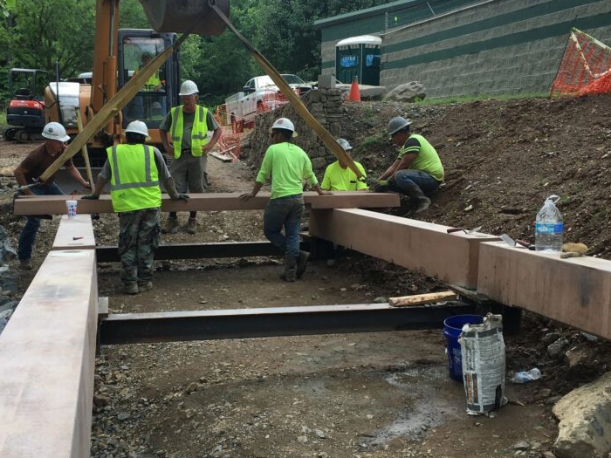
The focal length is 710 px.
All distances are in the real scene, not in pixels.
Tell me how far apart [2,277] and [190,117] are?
121 inches

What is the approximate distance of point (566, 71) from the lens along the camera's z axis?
1293 cm

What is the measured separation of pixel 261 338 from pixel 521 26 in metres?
11.8

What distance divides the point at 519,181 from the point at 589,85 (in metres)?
3.21

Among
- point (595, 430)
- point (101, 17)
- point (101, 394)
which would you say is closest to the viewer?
point (595, 430)

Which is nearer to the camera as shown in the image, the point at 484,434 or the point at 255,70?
the point at 484,434

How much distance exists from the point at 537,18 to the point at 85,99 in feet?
29.7

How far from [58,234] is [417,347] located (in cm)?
307

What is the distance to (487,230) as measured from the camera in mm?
7038

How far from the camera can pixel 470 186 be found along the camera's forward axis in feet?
27.1

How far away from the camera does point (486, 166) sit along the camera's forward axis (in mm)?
8525

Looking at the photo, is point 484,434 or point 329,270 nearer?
point 484,434

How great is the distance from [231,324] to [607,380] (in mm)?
2306

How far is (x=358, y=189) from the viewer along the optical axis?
894cm

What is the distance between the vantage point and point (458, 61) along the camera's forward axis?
56.7 feet

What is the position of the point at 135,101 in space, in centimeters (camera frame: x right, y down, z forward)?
(-284, -213, 1175)

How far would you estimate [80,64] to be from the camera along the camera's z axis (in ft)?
111

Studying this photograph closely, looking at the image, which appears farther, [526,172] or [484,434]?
[526,172]

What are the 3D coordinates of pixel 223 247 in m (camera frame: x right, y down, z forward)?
(-0.94, 0.21, 8.16)

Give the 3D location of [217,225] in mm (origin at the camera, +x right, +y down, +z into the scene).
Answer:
(-1257, -51, 10137)

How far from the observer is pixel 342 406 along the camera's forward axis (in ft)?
14.3

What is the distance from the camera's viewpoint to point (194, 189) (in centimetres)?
947

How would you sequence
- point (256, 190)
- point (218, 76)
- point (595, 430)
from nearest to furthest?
point (595, 430)
point (256, 190)
point (218, 76)
